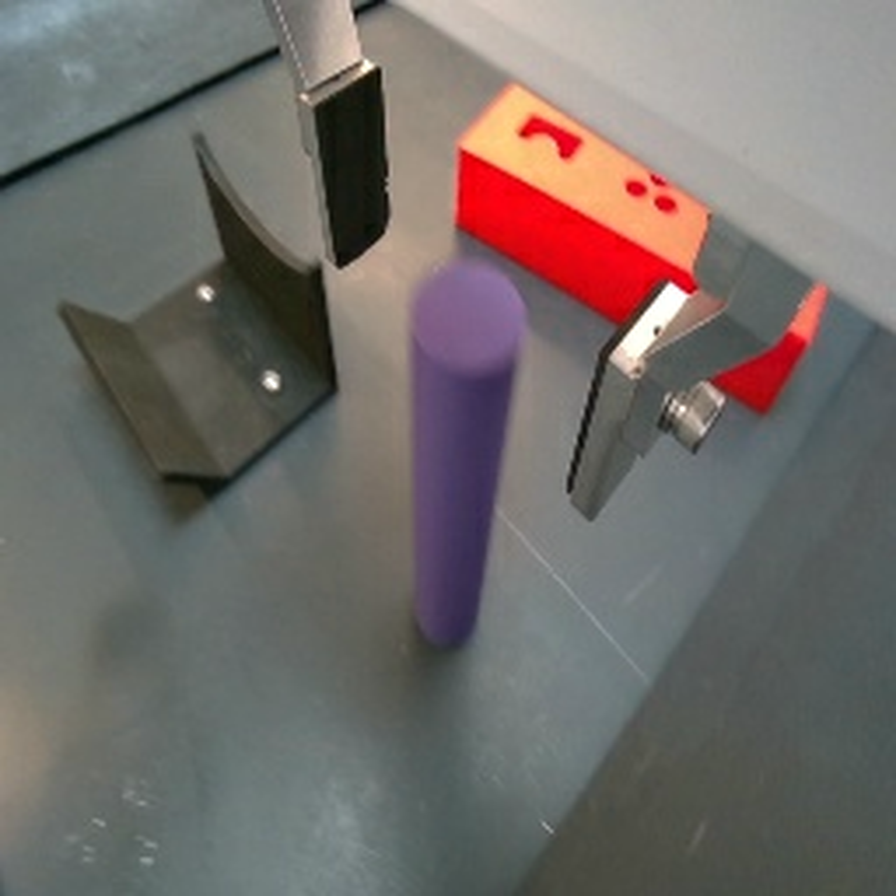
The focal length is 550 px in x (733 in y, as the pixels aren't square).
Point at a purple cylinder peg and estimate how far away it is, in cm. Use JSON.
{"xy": [467, 323], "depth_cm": 15.0}
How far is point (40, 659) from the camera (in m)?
0.256
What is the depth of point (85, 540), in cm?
28.4
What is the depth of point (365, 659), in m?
0.260
